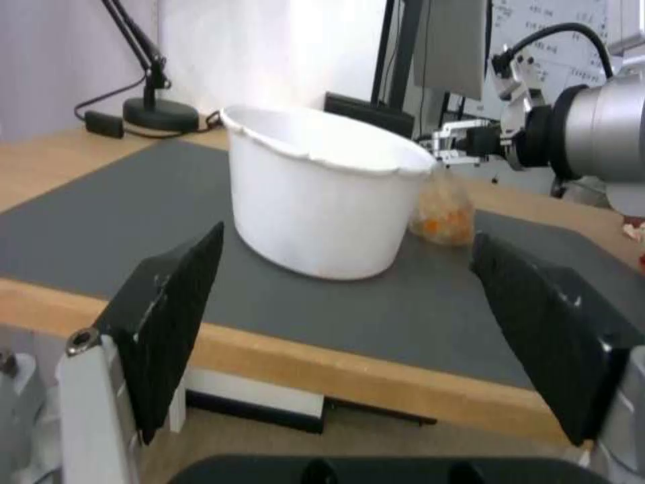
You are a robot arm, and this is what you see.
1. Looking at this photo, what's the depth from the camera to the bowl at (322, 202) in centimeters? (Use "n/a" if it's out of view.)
28.7 cm
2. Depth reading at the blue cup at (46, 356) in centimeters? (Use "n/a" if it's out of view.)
n/a
